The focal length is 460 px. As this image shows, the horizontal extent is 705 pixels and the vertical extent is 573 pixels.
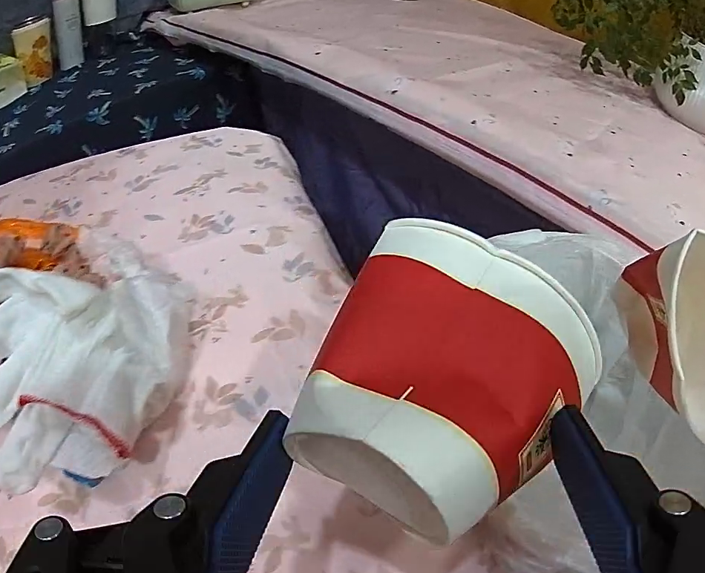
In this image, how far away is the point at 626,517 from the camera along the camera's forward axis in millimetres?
64

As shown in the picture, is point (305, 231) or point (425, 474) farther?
point (305, 231)

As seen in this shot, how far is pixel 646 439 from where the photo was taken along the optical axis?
31.5 centimetres

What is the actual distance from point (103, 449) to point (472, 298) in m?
0.173

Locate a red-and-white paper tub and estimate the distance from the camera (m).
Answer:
(447,375), 0.109 m

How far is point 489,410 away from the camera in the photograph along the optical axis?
104mm

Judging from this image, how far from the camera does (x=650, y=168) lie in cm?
40.6

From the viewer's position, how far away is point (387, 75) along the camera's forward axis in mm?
480

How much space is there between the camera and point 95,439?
0.176 m

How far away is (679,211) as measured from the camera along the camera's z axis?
344 millimetres

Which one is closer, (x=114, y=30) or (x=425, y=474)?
(x=425, y=474)

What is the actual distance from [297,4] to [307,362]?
33.80 inches

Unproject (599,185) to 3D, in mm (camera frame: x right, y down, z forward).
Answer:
(214, -90, 351)

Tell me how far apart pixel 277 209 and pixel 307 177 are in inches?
20.99

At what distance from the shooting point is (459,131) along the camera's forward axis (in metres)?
0.416

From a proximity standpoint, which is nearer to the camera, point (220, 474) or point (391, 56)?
point (220, 474)

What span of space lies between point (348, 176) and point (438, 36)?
0.294 m

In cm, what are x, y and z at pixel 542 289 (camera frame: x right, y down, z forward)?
(5.8, 0.1, 13.3)
